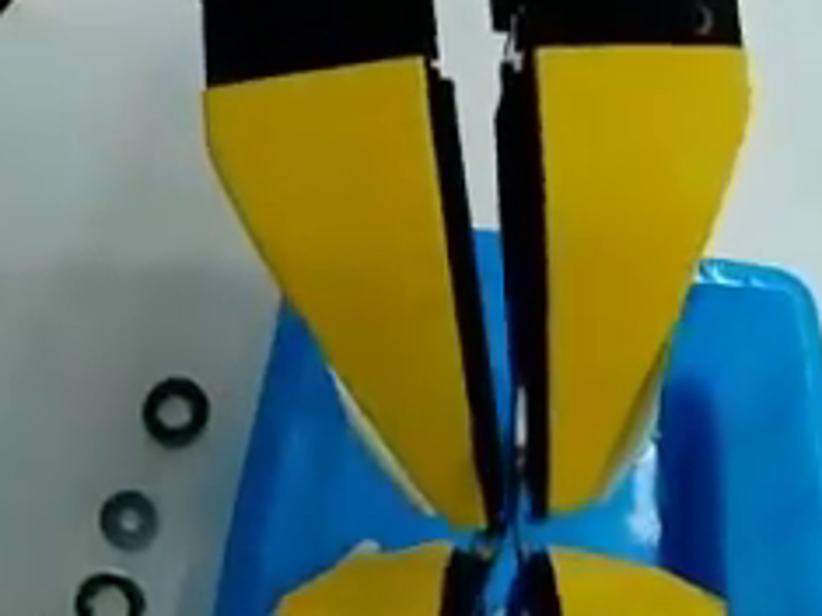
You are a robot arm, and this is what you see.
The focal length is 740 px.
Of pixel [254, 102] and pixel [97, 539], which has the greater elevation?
pixel [254, 102]

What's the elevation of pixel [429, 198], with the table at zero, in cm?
around 13.6 cm

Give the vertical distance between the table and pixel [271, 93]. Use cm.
around 14.2 cm

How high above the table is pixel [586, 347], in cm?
around 12.7 cm

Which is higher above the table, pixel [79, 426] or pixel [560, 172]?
pixel [560, 172]

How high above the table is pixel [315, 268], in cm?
around 13.1 cm

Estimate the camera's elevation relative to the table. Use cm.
around 18.7 cm

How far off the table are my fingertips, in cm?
around 5.1 cm

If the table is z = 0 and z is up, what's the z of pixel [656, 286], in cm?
around 13.1 cm

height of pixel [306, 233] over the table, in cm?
around 13.3 cm

